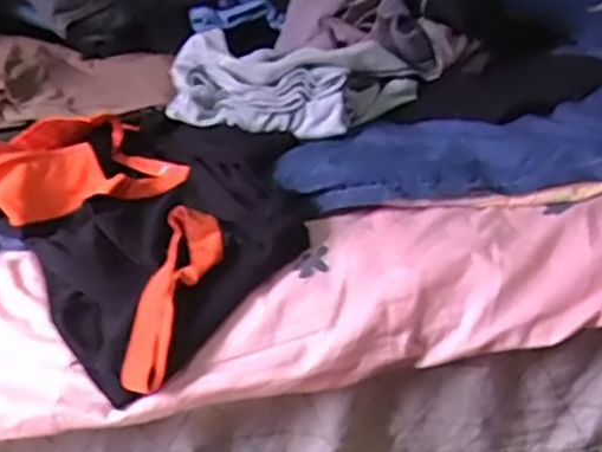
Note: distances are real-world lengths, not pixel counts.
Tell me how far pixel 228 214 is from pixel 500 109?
353mm

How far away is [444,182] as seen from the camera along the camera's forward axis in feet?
2.246

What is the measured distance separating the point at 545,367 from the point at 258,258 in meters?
0.255

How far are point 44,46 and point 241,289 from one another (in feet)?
1.738

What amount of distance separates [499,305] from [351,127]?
282mm

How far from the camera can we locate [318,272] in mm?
620

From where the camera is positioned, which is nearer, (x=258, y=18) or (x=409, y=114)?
(x=409, y=114)

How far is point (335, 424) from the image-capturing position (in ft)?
2.089

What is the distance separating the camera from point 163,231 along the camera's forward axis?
64.2 cm

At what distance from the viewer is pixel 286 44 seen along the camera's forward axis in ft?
3.037

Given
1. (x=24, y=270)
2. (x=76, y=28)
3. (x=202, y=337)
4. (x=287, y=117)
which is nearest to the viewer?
(x=202, y=337)

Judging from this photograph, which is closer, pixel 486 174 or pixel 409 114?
pixel 486 174

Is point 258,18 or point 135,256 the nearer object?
point 135,256

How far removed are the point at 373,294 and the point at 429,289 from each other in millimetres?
45

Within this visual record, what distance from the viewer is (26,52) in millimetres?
944

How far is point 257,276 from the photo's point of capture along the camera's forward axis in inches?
24.53

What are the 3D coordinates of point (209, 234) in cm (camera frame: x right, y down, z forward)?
(-7.4, 0.7, 62.4)

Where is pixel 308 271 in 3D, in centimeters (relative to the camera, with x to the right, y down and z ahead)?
(0.6, 3.7, 62.4)

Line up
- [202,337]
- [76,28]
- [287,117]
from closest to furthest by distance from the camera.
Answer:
[202,337]
[287,117]
[76,28]

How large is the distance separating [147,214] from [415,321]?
9.80 inches

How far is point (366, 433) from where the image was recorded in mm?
679

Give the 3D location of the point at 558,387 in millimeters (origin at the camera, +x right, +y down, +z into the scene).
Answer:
(218, 137, 658)

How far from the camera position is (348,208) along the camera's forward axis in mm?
672
